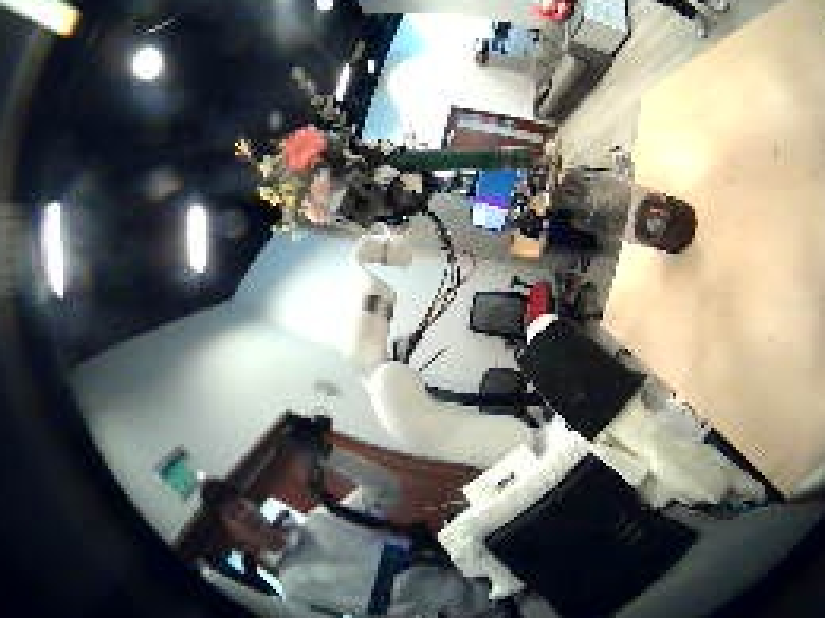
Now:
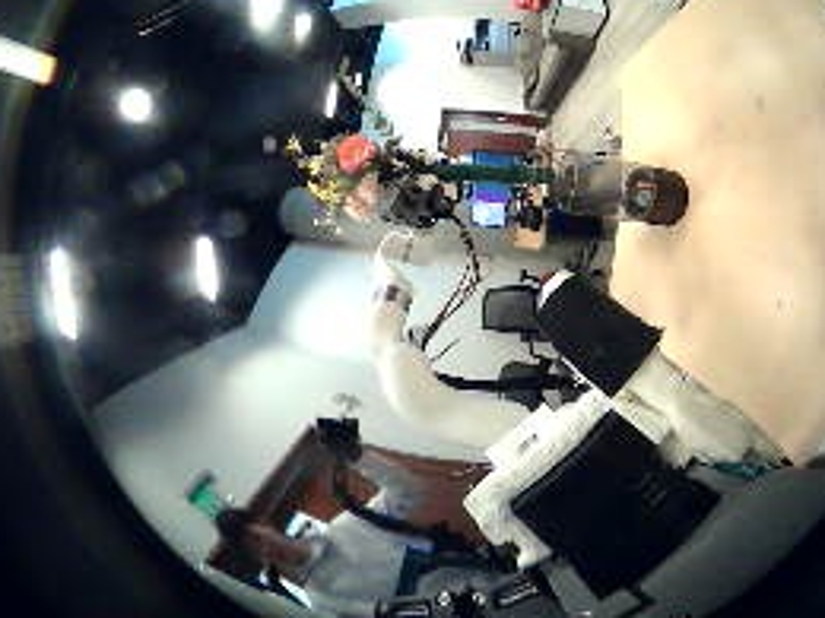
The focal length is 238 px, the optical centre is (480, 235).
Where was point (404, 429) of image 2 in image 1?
[381, 423]
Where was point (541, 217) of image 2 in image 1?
[541, 225]
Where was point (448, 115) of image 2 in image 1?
[457, 113]
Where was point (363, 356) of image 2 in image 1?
[345, 348]
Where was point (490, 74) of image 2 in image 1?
[503, 77]
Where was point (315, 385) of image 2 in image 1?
[295, 368]
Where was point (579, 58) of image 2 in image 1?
[594, 72]
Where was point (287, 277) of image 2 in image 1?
[274, 256]
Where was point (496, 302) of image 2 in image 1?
[484, 305]
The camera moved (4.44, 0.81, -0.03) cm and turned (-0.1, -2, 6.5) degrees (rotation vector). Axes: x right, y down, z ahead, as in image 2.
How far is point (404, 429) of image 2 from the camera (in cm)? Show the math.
Match in image 1: (381, 423)
Lens distortion: too large to triangulate
Depth by eye ≈ 132.4 cm
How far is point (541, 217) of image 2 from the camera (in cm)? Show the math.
Match in image 1: (541, 225)
Lens distortion: small
Without the rotation = (541, 225) rotated by (0.1, 2, -6.5) degrees = (548, 217)
Parallax in x = 548 − 541 = 7 px, too small to triangulate
Depth by eye ≈ 138.2 cm
